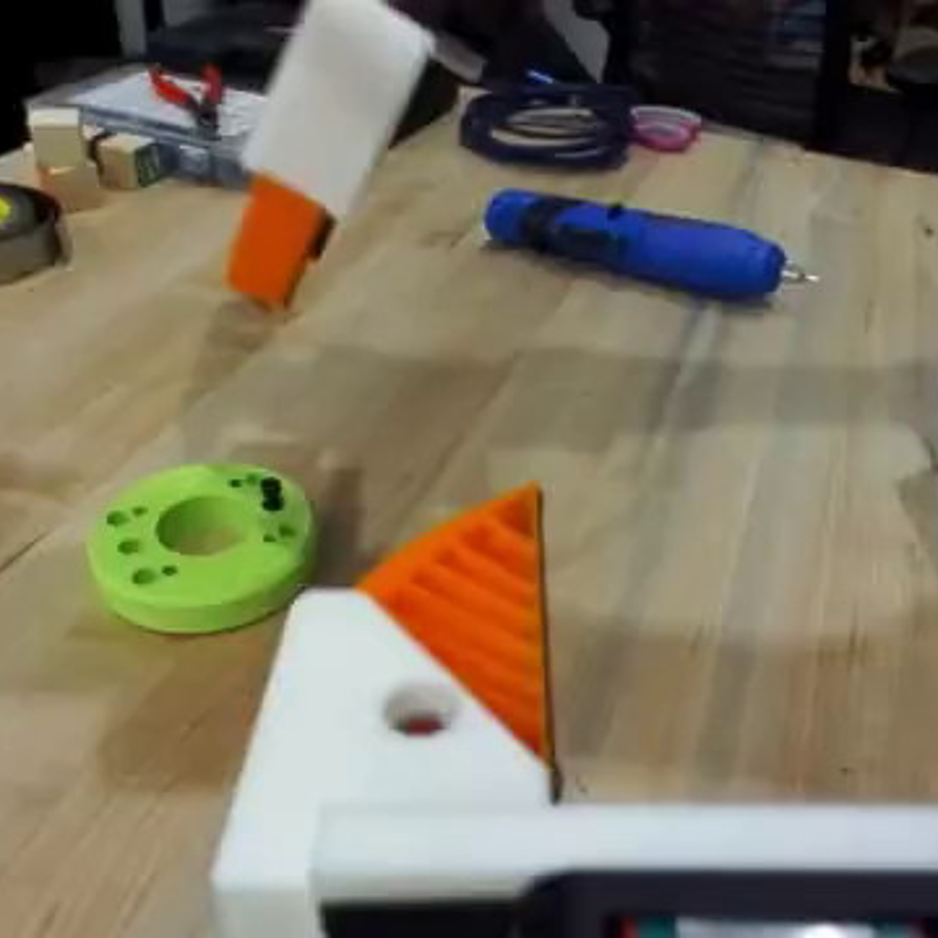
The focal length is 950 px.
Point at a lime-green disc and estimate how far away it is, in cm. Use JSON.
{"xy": [204, 535], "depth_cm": 40.0}
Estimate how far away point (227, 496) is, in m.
0.40
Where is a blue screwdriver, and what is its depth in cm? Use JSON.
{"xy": [707, 259], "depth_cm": 60.5}
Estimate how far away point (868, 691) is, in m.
0.37
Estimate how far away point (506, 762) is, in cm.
12.6
